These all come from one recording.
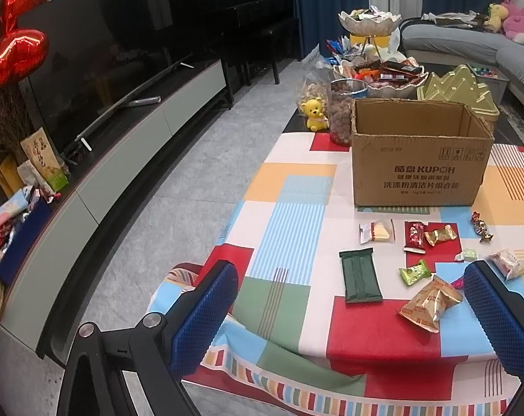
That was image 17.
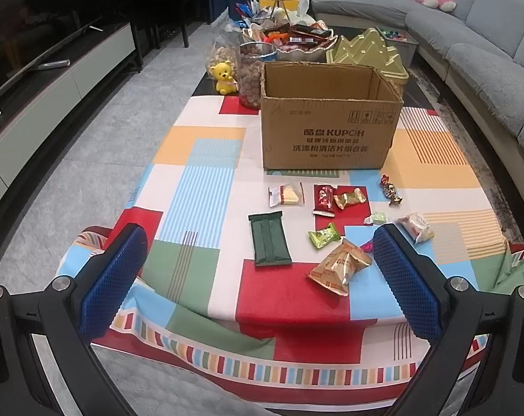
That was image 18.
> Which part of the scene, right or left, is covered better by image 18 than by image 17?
right
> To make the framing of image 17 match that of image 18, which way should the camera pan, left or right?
right
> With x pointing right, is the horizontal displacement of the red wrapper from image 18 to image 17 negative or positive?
positive
